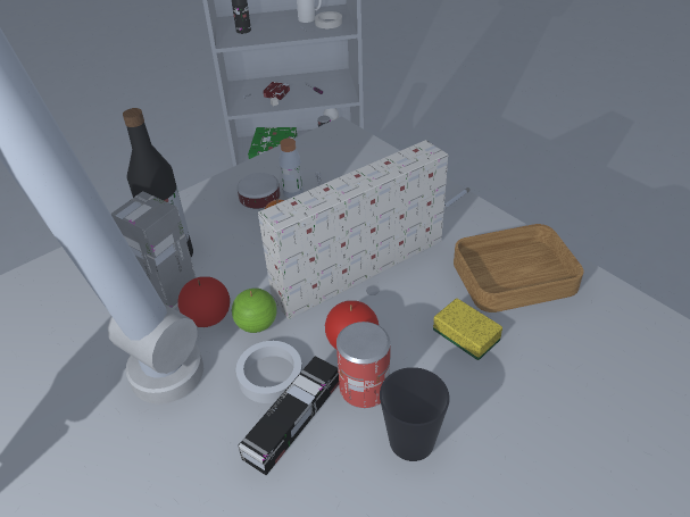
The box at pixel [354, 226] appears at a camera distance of 1.03 meters.
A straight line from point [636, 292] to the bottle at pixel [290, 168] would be 0.66 meters long.
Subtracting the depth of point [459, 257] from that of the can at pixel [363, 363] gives -0.24 meters.
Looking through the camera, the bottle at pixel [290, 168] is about 1.26 meters away.
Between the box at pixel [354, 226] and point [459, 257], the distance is 0.20 meters.
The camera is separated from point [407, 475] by 0.86 meters.
